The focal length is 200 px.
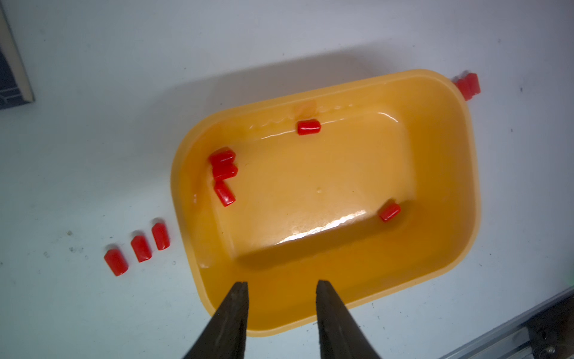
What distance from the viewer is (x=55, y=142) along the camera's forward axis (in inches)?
7.18

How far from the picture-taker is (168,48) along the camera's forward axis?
0.190m

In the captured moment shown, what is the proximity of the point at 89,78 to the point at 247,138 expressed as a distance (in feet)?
0.492

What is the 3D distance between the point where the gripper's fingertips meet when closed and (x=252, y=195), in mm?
122

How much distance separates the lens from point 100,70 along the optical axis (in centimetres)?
18.3

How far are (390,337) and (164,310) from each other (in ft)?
0.874

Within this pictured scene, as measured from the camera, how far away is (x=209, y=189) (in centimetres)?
19.8

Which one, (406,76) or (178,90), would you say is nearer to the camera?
(406,76)

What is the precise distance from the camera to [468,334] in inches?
10.51

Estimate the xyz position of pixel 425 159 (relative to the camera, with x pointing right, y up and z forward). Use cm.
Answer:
(15.4, 1.8, 21.8)

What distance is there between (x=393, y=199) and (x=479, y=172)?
122 millimetres

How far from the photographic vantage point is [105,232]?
0.636 feet

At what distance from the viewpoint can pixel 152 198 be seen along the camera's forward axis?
0.198 m

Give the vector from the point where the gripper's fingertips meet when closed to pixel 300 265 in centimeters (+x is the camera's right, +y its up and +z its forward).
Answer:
(1.7, -3.9, 12.1)

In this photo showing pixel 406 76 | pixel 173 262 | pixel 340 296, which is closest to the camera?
pixel 406 76

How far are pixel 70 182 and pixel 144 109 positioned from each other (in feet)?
0.303

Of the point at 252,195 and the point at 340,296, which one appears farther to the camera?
the point at 252,195

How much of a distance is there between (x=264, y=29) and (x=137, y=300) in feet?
0.935

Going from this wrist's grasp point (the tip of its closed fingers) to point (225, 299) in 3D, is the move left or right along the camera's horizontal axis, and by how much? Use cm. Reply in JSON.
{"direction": "left", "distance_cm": 2.4}

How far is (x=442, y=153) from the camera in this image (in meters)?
0.198

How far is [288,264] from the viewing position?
21.7cm

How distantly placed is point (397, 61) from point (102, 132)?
1.011 ft

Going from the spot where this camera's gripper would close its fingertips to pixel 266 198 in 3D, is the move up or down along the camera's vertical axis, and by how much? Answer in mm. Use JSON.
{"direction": "up", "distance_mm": 29}

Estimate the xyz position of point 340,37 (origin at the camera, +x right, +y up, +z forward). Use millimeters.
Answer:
(60, 137, 212)

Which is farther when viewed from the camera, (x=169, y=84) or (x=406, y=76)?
(x=169, y=84)

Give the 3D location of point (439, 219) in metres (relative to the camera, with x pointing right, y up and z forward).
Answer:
(0.166, -0.042, 0.214)

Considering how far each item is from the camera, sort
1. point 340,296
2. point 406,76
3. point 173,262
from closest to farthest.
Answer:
1. point 406,76
2. point 340,296
3. point 173,262
